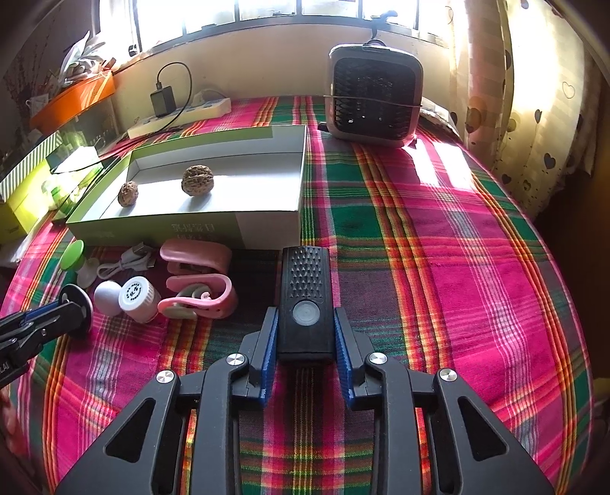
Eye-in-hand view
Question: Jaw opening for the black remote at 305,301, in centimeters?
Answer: Approximately 2.6 cm

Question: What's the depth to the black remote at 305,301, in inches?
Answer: Approximately 4.4 in

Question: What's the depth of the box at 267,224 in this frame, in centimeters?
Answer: Approximately 14.1 cm

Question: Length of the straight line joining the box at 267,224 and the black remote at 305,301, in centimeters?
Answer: Approximately 5.5 cm

